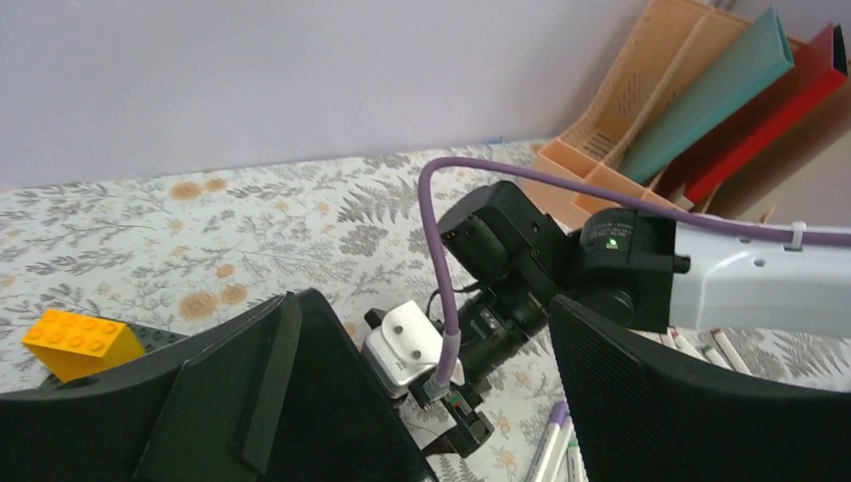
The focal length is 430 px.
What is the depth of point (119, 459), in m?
0.063
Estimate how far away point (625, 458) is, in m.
0.091
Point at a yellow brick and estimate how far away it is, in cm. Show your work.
Pixel: (80, 343)
Endpoints: (34, 354), (123, 324)
Span in pixels = √((123 − 34)² + (354 − 324)²) = 94 px
Actual span ≈ 7.1 cm
Depth = focal length × actual span ÷ span in pixels = 430 × 7.1 ÷ 94 = 32.5 cm
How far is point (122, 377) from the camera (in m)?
0.075
